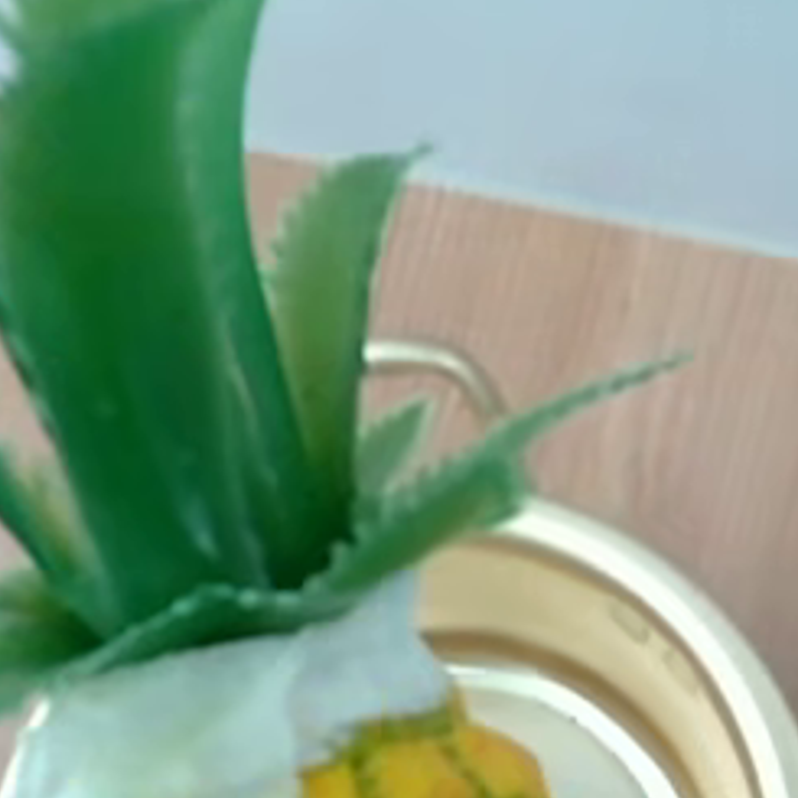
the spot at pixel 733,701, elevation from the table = 0.074 m.
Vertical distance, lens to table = 0.315 m.
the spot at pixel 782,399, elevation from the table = 0.000 m.
